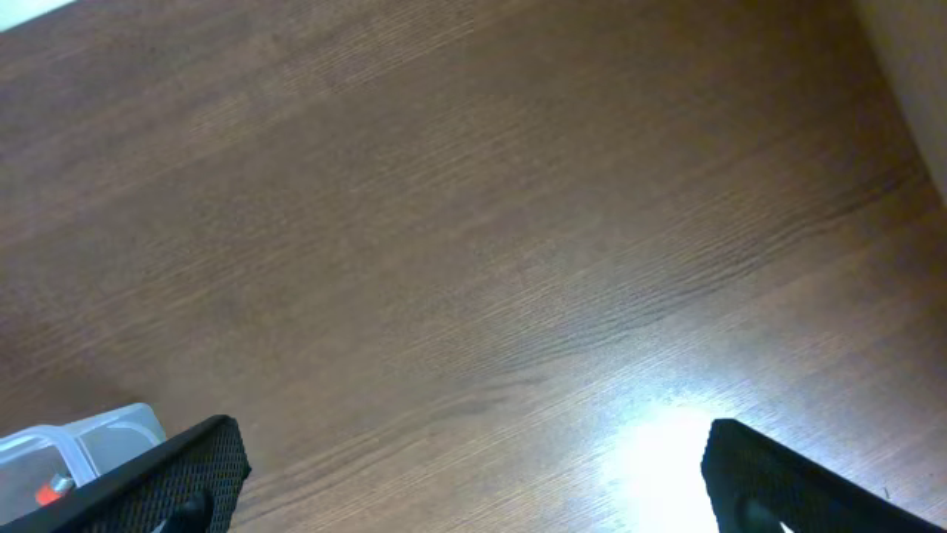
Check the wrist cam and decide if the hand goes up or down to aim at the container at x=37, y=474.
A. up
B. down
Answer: B. down
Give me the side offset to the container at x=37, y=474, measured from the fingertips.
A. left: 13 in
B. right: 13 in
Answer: A. left: 13 in
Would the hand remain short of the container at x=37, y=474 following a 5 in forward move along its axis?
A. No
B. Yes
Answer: B. Yes
